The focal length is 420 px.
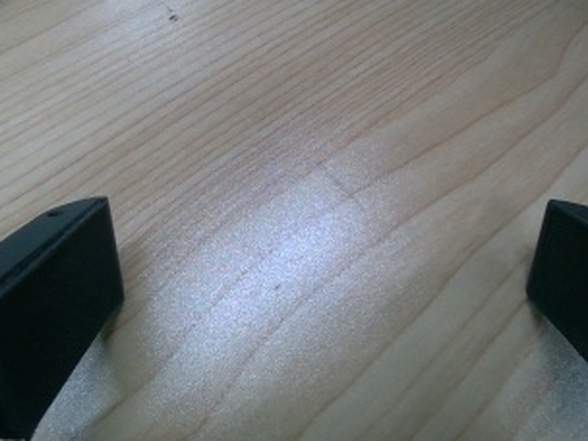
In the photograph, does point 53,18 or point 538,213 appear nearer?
point 538,213

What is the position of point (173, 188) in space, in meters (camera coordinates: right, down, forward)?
(-0.030, -0.008, 0.106)

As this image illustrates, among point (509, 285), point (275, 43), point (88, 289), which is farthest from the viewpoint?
point (275, 43)

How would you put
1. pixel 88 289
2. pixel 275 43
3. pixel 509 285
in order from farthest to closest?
pixel 275 43 > pixel 509 285 > pixel 88 289

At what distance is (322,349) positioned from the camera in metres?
0.091

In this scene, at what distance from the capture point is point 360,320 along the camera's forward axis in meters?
0.094

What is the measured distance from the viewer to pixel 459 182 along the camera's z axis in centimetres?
10.7

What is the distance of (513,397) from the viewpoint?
0.287ft

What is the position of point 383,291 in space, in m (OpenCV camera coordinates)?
(0.021, 0.016, 0.096)

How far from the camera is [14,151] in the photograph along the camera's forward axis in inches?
4.31

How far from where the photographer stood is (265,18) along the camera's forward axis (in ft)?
0.424

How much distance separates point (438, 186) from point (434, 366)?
4.4 cm

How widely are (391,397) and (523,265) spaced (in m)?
0.044

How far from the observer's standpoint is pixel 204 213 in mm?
103

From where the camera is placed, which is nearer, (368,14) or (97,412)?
(97,412)

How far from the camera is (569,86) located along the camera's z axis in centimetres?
12.0

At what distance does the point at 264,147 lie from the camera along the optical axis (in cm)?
11.1

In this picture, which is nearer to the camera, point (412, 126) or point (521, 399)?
point (521, 399)

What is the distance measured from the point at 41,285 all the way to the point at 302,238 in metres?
0.056

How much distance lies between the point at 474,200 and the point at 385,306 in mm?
37

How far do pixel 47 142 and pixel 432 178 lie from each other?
101mm

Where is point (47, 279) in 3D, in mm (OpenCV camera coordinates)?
(-37, 9, 63)

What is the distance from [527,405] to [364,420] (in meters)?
0.035
